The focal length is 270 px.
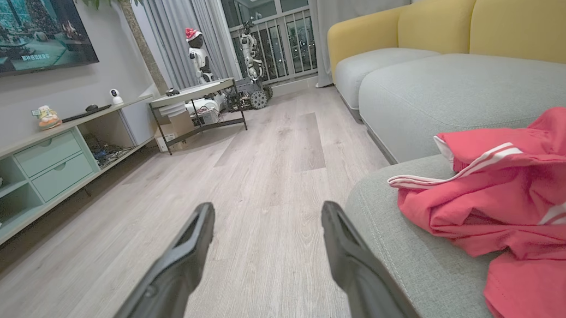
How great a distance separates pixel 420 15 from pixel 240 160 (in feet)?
5.187

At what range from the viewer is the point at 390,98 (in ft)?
3.537

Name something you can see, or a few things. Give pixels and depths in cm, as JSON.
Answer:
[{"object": "clothing", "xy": [517, 189], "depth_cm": 25.2}, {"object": "low TV cabinet", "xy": [26, 167], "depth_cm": 134.0}]

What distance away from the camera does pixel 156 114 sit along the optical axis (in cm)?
219.3

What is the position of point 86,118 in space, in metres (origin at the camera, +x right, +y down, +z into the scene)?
(-1.302, -0.267, 1.713)

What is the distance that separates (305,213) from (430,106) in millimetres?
545

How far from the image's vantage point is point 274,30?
3607 millimetres

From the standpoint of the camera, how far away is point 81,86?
2091mm

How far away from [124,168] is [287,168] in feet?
5.202

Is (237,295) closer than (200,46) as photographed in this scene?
Yes

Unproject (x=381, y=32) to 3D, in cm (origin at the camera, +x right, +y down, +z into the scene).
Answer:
(87.3, -112.3, 249.7)

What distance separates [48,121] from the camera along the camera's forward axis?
167.4 cm

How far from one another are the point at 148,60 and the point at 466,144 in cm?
291.4

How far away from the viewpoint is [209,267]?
34.60 inches

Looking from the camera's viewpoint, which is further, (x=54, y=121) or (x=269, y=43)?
(x=269, y=43)

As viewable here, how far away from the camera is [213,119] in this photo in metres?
2.892

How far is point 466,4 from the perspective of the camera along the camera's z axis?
1450mm

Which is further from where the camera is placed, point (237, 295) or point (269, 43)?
point (269, 43)
